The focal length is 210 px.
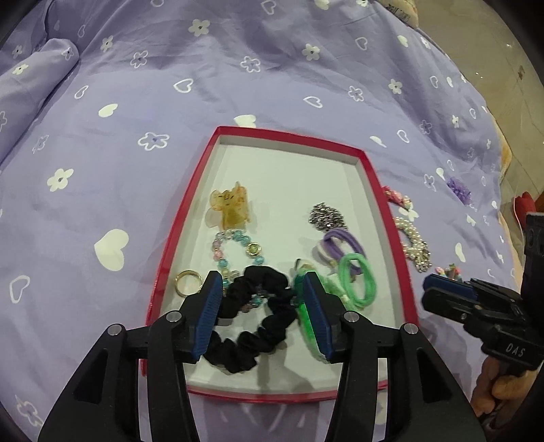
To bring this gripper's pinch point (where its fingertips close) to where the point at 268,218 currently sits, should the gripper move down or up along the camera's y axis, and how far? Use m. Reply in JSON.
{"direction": "up", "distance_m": 0.041}

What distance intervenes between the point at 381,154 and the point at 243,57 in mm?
323

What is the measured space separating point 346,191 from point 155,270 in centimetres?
23.2

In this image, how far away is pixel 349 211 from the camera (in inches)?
9.12

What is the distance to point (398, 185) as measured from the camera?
285mm

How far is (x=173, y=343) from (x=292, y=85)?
435 millimetres

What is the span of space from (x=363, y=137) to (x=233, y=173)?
0.255m

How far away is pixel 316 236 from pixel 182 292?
137 mm

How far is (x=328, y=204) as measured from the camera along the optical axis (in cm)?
23.4

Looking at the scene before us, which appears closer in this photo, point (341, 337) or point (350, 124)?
point (341, 337)

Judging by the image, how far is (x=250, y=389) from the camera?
11.7cm

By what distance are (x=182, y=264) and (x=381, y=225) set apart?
212 millimetres

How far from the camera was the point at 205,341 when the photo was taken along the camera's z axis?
0.076 m

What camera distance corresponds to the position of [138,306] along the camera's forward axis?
0.136m

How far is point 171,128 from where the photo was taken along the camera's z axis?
0.831 ft

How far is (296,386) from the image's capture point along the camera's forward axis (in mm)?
122

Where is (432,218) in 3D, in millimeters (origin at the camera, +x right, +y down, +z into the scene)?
(285, -8, 265)

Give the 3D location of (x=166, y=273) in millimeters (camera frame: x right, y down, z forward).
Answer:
(-73, 38, 146)

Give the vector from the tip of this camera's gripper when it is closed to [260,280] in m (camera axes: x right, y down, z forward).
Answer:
(-0.001, 0.006, 0.019)

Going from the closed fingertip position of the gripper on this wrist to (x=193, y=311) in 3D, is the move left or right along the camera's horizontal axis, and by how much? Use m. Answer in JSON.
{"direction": "left", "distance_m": 0.029}

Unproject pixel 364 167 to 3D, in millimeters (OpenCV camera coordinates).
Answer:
(143, -79, 263)

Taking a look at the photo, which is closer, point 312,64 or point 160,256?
point 160,256

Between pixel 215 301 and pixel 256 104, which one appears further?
pixel 256 104

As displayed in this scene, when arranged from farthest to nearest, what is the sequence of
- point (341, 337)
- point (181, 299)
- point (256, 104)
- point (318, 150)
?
point (256, 104) > point (318, 150) > point (181, 299) > point (341, 337)

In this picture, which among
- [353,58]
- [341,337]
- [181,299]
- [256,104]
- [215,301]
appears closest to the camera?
[341,337]

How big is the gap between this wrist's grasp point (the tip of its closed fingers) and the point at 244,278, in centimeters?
2.3

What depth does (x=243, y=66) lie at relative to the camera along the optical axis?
324mm
